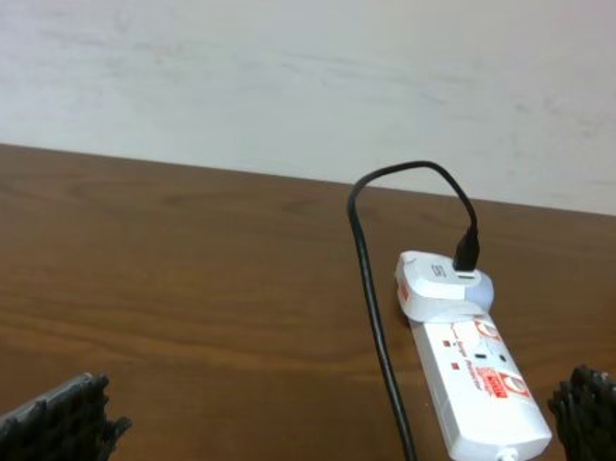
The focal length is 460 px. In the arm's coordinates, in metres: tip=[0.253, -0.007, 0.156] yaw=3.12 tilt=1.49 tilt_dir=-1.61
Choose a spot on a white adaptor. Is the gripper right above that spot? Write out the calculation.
White adaptor: at (493, 425)
Spot straight below the gripper: below the picture
Gap right in the picture ~ 0.118 m
Gap up in the picture ~ 0.121 m
Picture right, in the arm's axes = (cos(yaw), sin(yaw)) = (cos(3.12), sin(3.12)) = (-1.000, 0.022)
Picture up, in the arm's axes = (-sin(yaw), cos(yaw)) = (-0.022, -1.000)
Move = gap right * picture right + gap up * picture up = 0.118 * (-1.000, 0.022) + 0.121 * (-0.022, -1.000) = (-0.121, -0.118) m
Goal = tip + move = (0.253, -0.007) + (-0.121, -0.118) = (0.132, -0.125) m
Length of the move = sqrt((-0.121)**2 + (-0.118)**2) = 0.169 m
Lined up (within 0.02 m)? 0.169 >= 0.02, so no
